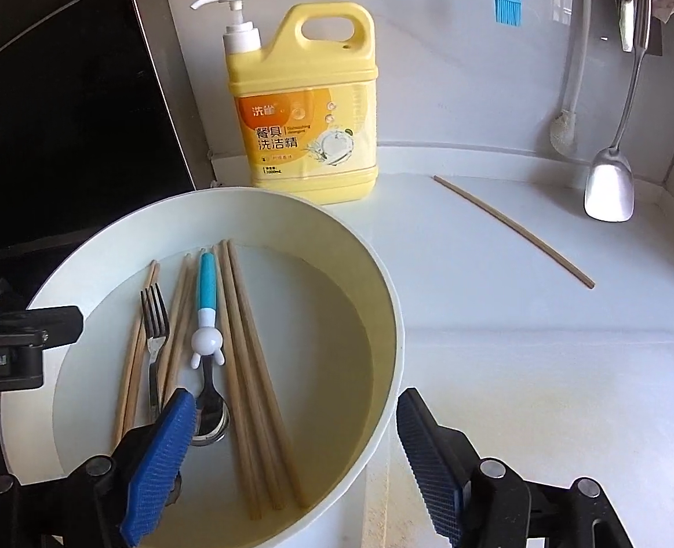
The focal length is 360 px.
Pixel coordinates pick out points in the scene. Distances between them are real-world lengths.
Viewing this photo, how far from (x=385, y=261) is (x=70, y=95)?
1.217 feet

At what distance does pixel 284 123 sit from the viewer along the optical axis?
0.31 m

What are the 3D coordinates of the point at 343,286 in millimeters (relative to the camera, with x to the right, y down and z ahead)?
(5, 10, 280)

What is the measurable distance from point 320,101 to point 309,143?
45 millimetres

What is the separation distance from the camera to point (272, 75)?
27.7 cm

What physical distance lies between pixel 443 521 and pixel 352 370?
16.9 centimetres

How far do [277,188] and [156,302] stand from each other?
0.17 m

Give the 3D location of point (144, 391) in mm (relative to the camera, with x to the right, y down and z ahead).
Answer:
(-141, 85, 224)

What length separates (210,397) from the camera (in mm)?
218

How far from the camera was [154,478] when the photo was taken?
2.79 inches

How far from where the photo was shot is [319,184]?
371 mm

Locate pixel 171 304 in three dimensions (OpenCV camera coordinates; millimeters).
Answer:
(-140, 24, 280)

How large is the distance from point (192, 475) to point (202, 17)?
429mm

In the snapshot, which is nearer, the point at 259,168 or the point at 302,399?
the point at 302,399

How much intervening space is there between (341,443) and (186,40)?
1.378 ft

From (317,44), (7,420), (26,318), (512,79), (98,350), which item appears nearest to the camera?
(26,318)

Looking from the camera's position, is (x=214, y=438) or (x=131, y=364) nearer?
(x=214, y=438)

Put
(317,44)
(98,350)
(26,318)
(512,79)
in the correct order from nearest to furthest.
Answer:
(26,318), (98,350), (317,44), (512,79)

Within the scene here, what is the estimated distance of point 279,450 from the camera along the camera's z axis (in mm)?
197

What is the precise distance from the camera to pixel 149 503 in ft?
0.21

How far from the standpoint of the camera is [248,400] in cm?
22.0

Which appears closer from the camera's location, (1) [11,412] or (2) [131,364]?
(1) [11,412]

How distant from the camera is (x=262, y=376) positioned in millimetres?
228
